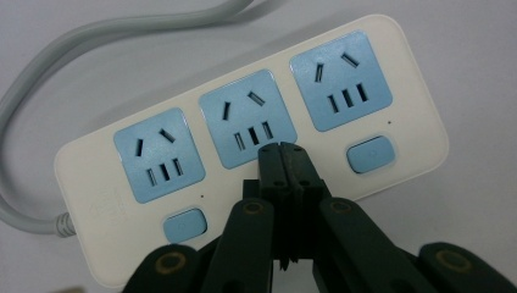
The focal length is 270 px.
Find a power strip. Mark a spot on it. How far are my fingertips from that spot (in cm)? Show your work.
Where the fingertips would meet: pixel (281, 164), depth ≈ 11.4 cm
Power strip: pixel (244, 151), depth ≈ 11.3 cm
Ahead = object depth - fingertip depth = 11.3 - 11.4 = -0.1 cm
Right of the fingertips ≈ -1.6 cm
Down from the fingertips ≈ -0.5 cm
Distance = √(ahead² + right² + down²) = √((-0.1)² + (-1.6)² + (-0.5)²) = 1.7 cm
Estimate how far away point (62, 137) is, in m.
0.15
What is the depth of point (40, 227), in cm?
13.3
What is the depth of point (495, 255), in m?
0.13
